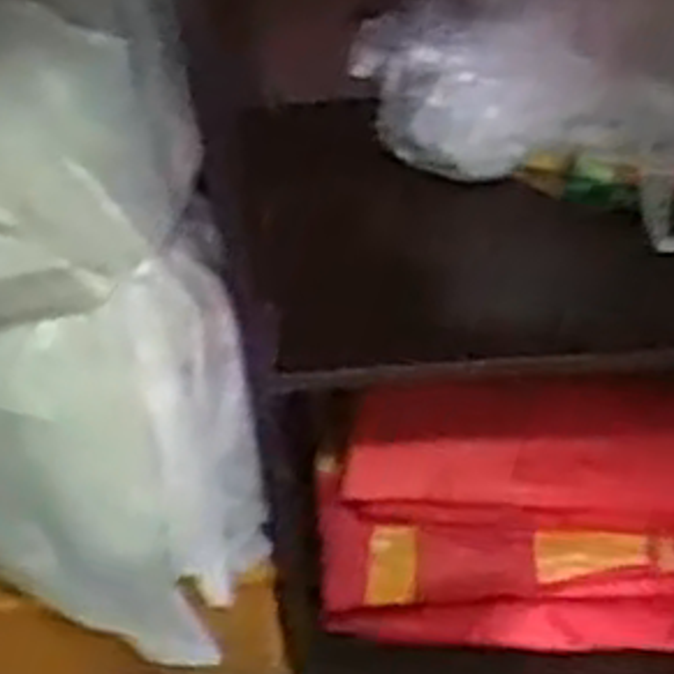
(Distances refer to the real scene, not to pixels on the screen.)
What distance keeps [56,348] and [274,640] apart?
33.9cm

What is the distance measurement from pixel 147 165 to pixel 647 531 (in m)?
0.508

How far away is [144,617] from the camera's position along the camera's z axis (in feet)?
3.873

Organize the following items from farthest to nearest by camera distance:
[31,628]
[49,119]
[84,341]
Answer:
[31,628] > [84,341] > [49,119]

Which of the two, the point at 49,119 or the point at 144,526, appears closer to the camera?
the point at 49,119

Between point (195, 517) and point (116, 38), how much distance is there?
0.387m

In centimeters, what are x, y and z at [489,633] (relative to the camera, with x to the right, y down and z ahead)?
(12.5, 24.2, 132.8)

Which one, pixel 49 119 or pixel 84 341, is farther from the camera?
pixel 84 341

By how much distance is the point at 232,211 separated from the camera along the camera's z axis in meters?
1.381

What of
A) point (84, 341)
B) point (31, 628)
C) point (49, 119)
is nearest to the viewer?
point (49, 119)

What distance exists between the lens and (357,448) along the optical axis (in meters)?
1.250

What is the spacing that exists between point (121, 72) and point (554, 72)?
30.3 cm

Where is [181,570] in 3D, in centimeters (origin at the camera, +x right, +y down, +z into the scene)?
(-11.5, 17.2, 118.2)

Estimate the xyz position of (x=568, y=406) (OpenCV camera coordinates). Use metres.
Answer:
(0.183, 0.055, 1.276)

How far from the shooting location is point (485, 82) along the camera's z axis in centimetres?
106.9

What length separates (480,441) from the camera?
49.51 inches

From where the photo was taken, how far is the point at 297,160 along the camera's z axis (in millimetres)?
1355

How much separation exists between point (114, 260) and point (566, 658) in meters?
0.551

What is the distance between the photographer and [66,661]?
49.89 inches

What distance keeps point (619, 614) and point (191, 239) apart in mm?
493

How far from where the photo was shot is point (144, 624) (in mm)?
1182

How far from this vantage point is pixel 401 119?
110.9 centimetres
